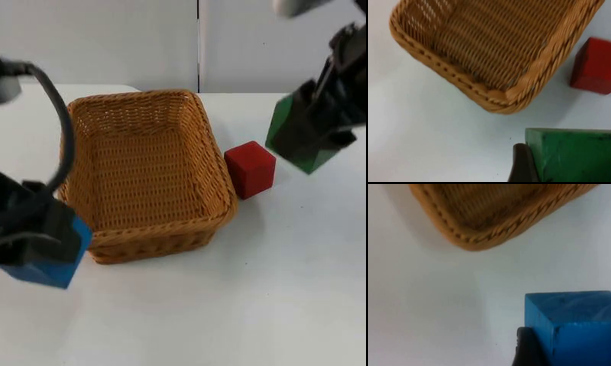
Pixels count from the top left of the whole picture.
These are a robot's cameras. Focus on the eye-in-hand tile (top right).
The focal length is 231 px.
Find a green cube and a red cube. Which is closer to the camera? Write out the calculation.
Green cube: at (571, 155), depth ≈ 8.3 cm
Red cube: at (592, 71), depth ≈ 26.5 cm
Comparison: 8.3 < 26.5
Closer to the camera: green cube
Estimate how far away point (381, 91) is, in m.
0.321
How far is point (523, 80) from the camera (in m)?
0.280
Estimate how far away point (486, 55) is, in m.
0.316
